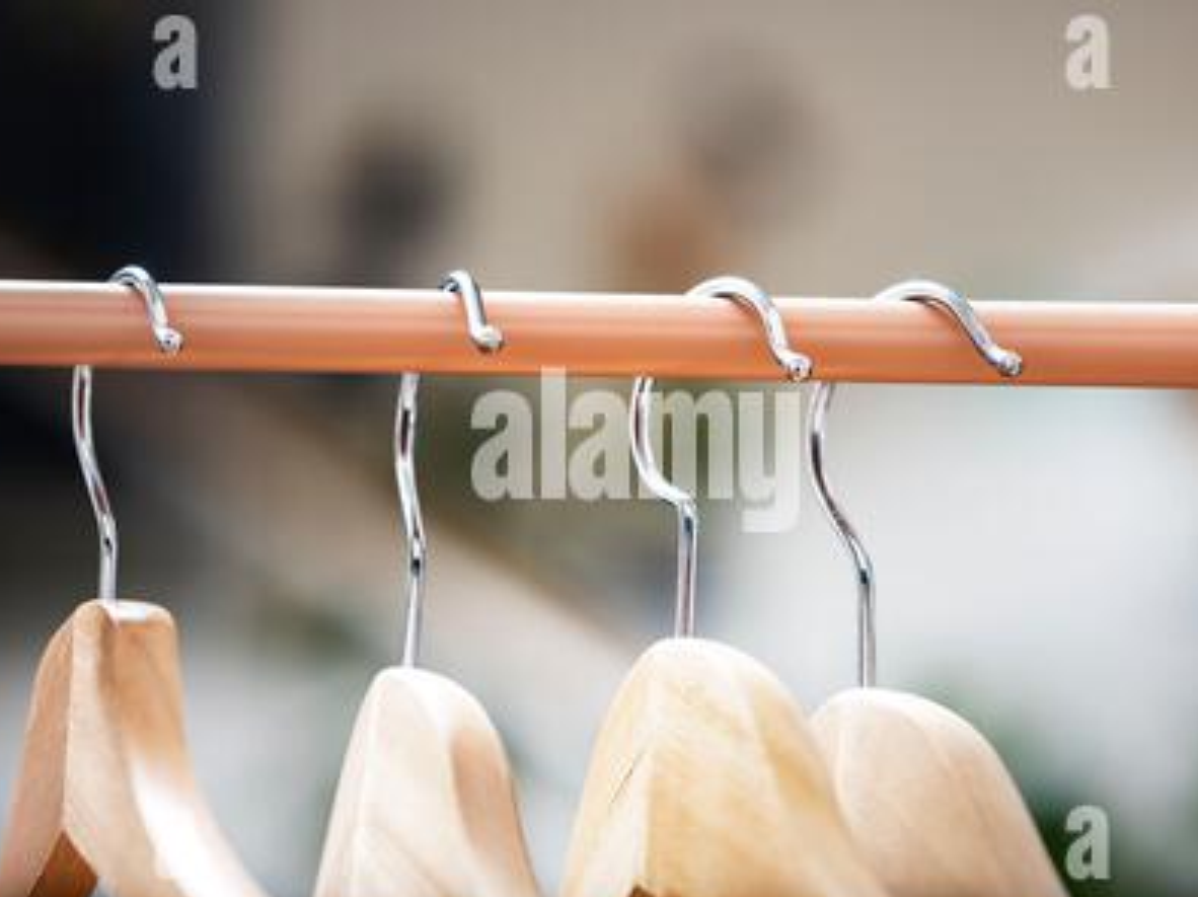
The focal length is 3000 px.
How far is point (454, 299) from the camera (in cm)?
70.1
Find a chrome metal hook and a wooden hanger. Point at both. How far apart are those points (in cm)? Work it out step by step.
Chrome metal hook: pixel (822, 478), depth ≈ 71.7 cm
Wooden hanger: pixel (706, 758), depth ≈ 65.2 cm
Gap across the image ≈ 6.8 cm
Depth gap = 71.7 - 65.2 = 6.5 cm
Distance = sqrt(gap across the image^2 + depth gap^2) = sqrt(6.8^2 + 6.5^2) = 9.4 cm
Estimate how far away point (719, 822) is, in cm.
64.7
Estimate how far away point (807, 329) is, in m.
0.702
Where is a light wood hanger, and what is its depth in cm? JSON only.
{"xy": [424, 758], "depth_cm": 66.2}
